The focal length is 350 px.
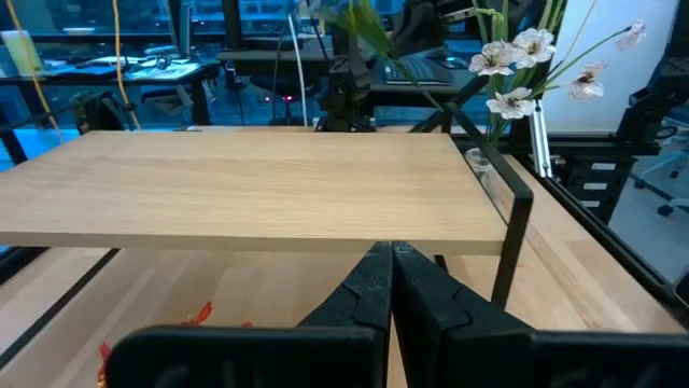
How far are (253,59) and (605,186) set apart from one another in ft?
3.113

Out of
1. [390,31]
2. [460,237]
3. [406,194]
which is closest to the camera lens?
[460,237]

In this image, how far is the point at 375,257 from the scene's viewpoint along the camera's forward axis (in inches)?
3.58

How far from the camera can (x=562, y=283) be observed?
0.391 m

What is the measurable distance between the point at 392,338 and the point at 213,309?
184mm

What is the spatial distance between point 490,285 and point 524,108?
0.652 ft

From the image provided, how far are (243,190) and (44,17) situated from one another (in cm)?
372.9

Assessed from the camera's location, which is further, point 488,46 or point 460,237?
point 488,46

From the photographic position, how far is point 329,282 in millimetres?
395

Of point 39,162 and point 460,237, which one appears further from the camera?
point 39,162

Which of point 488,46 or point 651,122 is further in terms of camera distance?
point 651,122

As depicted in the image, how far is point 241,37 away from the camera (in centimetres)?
105.8

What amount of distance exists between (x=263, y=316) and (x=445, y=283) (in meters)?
0.314

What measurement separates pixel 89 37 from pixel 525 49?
361.1 centimetres

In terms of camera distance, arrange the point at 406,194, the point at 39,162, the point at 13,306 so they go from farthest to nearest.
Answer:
the point at 13,306 → the point at 39,162 → the point at 406,194

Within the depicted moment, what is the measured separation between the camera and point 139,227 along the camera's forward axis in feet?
0.738

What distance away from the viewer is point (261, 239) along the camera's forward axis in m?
0.217

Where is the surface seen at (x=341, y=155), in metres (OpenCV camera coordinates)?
(-0.006, -0.040, 0.331)

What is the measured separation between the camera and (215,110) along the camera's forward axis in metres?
2.315

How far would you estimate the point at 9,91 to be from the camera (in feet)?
7.631

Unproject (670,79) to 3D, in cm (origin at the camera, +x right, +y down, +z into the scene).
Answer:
(59.3, -21.8, 63.4)

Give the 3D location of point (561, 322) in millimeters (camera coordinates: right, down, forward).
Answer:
(213, 124, 343)

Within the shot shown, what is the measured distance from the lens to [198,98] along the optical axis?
2172 millimetres
